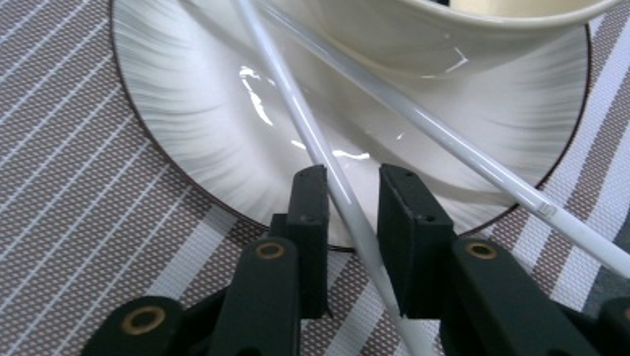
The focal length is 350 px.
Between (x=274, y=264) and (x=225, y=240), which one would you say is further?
(x=225, y=240)

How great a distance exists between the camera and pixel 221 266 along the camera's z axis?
136 millimetres

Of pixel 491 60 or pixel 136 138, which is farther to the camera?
pixel 136 138

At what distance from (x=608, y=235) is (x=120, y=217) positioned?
205 mm

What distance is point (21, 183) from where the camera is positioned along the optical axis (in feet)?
0.45

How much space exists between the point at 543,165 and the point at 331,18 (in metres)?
0.09

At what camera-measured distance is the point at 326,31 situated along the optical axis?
12.4 centimetres

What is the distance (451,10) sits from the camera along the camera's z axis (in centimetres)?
8.0

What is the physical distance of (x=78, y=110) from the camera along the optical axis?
0.474 feet

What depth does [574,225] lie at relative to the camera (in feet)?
0.36

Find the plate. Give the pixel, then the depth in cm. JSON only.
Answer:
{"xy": [182, 118], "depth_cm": 12.9}

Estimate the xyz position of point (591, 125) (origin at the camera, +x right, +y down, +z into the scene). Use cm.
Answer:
(13.3, -2.5, 16.4)

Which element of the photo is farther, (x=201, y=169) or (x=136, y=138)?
(x=136, y=138)

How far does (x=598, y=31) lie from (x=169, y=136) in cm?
21.3

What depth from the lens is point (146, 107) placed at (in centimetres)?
11.7

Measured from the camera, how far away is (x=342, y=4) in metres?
0.10

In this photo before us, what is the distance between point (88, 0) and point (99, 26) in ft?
0.05

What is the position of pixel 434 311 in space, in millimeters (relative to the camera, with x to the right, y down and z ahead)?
(27, 30, 78)
